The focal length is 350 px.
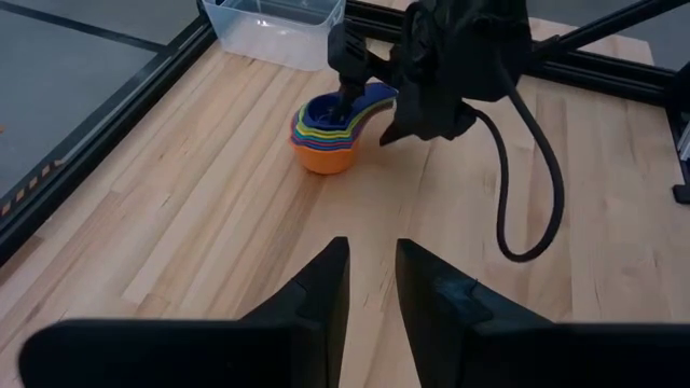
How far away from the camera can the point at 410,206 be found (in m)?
0.420

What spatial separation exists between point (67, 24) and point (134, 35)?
0.417 m

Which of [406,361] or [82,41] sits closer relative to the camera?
[406,361]

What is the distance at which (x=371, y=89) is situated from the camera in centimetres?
41.0

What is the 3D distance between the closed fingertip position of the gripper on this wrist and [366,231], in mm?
291

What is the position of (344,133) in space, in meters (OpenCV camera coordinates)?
(-0.003, -0.072, 0.388)

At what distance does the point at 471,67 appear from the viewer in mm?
251

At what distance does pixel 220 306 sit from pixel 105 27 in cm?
244.0

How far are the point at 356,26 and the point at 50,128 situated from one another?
1.722 metres

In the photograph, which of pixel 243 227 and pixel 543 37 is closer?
pixel 243 227

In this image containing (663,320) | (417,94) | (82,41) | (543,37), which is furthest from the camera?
(82,41)

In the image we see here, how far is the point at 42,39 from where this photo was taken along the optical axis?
77.49 inches

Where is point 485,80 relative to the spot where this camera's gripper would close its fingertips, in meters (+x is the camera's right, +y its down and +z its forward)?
(0.092, -0.105, 0.146)

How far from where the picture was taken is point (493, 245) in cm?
39.7

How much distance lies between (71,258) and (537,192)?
21.37 inches

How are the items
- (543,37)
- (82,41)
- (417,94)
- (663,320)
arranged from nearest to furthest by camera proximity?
(417,94), (663,320), (543,37), (82,41)

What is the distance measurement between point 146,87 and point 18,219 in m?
0.222

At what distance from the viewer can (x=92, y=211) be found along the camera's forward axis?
1.297 feet

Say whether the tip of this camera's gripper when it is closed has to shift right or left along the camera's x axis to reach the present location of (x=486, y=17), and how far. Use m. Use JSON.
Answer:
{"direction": "right", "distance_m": 0.081}

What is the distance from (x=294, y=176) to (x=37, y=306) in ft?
0.950

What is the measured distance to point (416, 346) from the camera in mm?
87

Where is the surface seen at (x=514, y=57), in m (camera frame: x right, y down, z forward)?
(0.116, -0.097, 0.241)

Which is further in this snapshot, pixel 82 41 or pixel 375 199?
pixel 82 41

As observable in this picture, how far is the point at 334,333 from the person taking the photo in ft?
0.221

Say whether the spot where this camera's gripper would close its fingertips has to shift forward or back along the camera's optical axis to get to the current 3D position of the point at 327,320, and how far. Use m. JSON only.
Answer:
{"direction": "back", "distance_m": 0.050}

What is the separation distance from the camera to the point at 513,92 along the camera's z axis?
250 mm

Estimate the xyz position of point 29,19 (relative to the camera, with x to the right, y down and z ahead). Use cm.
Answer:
(-188.6, -105.4, 205.7)
